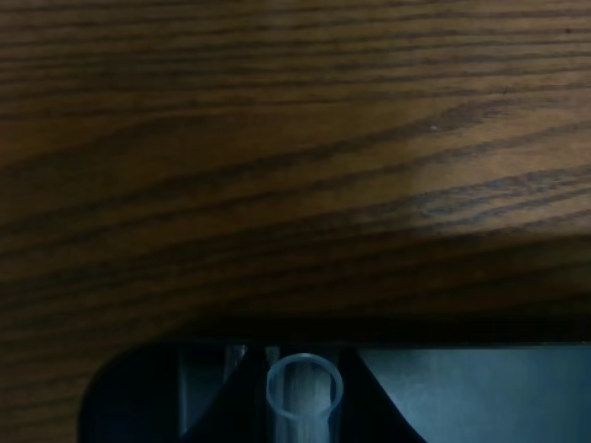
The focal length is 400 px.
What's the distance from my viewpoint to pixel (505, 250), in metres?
0.132 m.
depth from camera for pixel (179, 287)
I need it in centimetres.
13.5 cm.
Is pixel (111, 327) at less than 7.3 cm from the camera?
Nope.
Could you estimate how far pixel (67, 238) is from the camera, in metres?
0.135 m.
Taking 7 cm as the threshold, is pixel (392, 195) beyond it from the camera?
Yep.
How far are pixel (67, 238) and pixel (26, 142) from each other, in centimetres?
3.5 cm.
